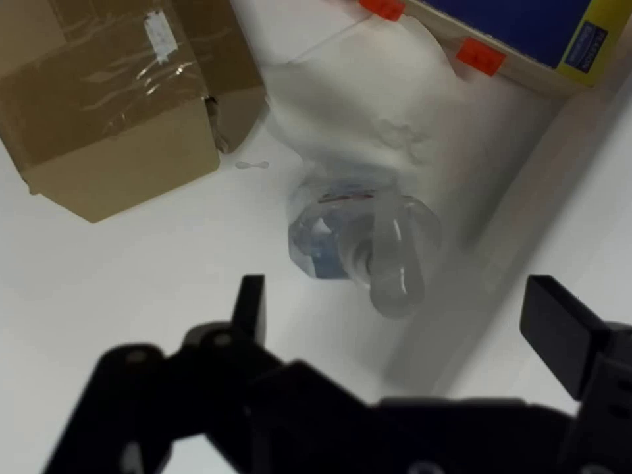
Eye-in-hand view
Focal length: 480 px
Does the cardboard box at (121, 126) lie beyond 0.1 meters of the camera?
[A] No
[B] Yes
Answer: B
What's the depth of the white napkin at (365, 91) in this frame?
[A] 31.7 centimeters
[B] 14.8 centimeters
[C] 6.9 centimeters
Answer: A
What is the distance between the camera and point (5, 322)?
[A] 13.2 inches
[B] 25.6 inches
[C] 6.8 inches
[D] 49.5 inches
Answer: A
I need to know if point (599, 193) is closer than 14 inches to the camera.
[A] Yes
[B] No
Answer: A
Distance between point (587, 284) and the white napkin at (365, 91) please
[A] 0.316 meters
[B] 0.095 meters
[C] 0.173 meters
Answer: C
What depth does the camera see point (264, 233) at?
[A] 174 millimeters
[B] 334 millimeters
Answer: B
